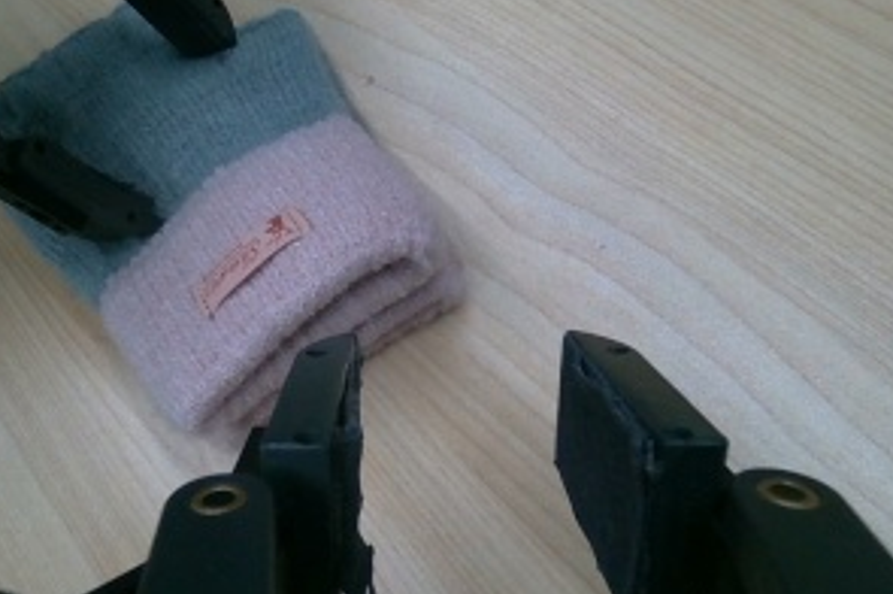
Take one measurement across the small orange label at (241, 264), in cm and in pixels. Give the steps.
True size ≈ 3.3 cm
Edge pixels: (197, 302), (301, 214)
Apparent size = √((301 - 197)² + (302 - 214)²) = 136 px
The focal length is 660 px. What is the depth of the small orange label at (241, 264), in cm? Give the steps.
Distance from the camera = focal length · true size / apparent size = 660 · 3.3 / 136 = 16.0 cm
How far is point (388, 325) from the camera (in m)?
0.169
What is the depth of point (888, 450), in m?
0.151
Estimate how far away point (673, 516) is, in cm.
7.2
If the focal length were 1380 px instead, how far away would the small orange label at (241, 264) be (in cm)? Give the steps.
Distance from the camera = focal length · true size / apparent size = 1380 · 3.3 / 136 = 33.5 cm
